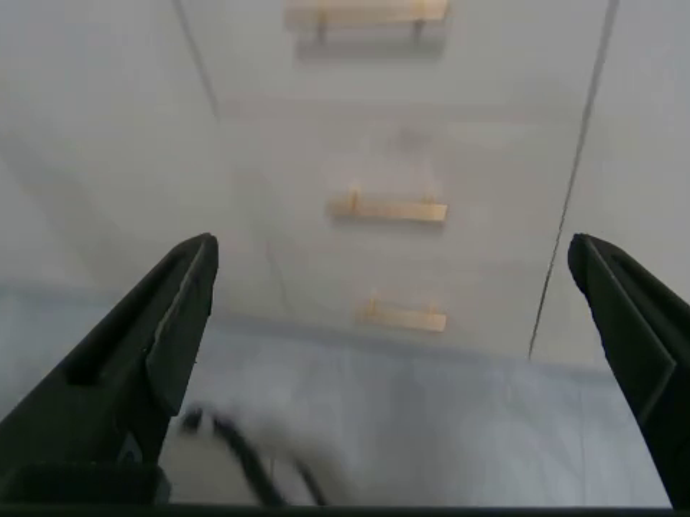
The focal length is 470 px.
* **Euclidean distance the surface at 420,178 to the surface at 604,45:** 21.1 centimetres
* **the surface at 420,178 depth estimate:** 51.8 centimetres
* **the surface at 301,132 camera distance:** 52.1 centimetres
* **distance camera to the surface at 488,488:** 70.8 centimetres
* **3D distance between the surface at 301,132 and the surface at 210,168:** 15.1 centimetres
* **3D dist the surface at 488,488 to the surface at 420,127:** 55.9 centimetres
